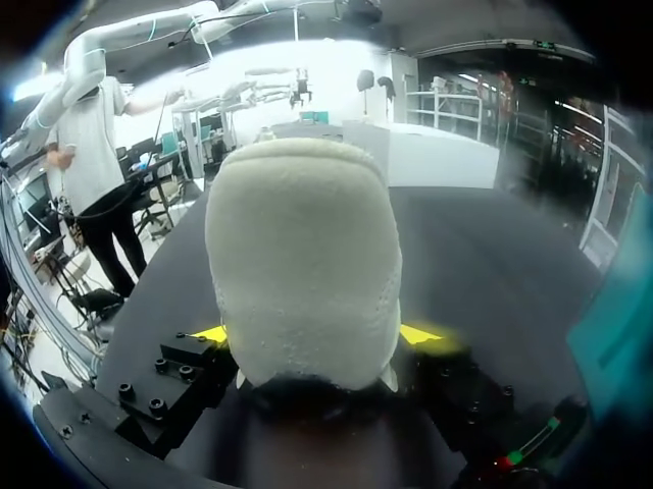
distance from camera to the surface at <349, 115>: 12.8 feet
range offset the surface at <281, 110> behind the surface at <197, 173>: 5.3 feet
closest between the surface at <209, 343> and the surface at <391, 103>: The surface at <209, 343>
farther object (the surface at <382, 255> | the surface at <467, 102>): The surface at <467, 102>
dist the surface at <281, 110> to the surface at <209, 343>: 14.2 feet
